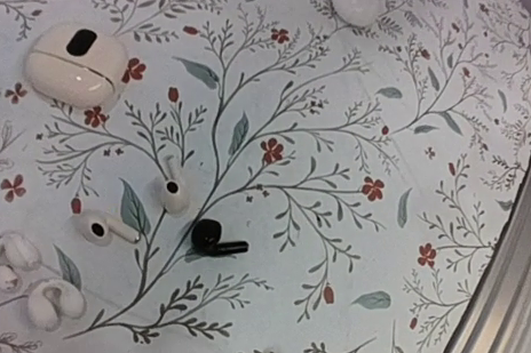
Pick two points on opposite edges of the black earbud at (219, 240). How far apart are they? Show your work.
True size ≈ 1.7 cm
Opposite edges: (219, 223), (219, 255)
Size in pixels = 255 - 223 = 32 px
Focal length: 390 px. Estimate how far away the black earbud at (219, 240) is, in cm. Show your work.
Depth = focal length × true size / size in pixels = 390 × 1.7 / 32 = 20.7 cm
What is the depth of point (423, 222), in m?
0.268
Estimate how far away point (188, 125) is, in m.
0.210
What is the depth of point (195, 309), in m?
0.194
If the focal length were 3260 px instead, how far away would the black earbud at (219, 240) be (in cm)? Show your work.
Depth = focal length × true size / size in pixels = 3260 × 1.7 / 32 = 173.2 cm
